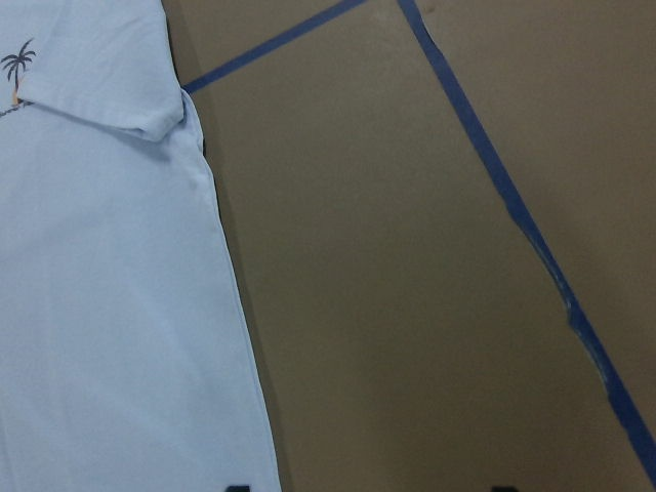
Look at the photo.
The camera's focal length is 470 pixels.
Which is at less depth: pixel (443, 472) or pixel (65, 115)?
pixel (443, 472)
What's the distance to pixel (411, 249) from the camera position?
about 28.1 centimeters
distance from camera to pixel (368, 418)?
about 26.4 centimeters
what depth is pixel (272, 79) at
about 33.9 centimeters
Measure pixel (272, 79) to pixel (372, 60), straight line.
about 7.3 centimeters
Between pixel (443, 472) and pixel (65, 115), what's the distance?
about 37.7 centimeters
